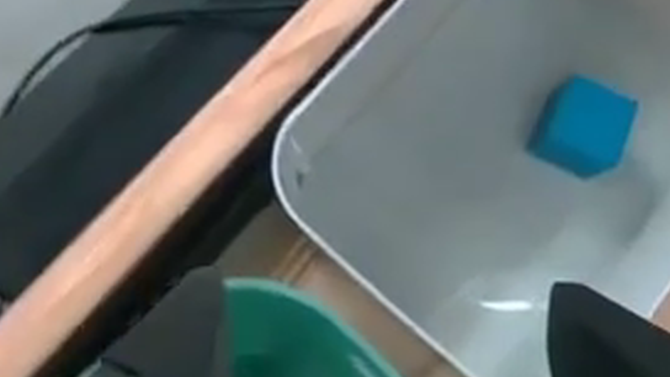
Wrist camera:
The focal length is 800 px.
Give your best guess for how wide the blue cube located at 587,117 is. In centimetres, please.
I'd estimate 3.4 centimetres.
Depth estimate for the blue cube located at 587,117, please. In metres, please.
That's 0.316 metres.
